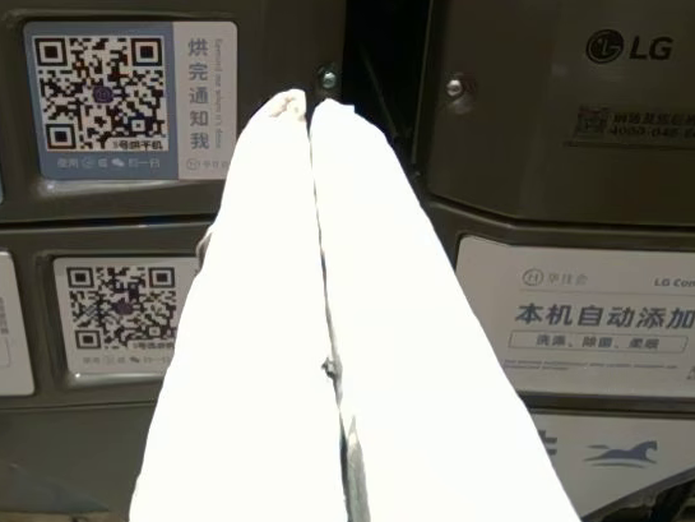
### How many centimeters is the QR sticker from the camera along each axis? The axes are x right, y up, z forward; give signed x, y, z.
(-6.1, 5.5, 40.6)

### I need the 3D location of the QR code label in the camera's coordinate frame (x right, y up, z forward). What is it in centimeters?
(-6.2, -6.5, 47.8)

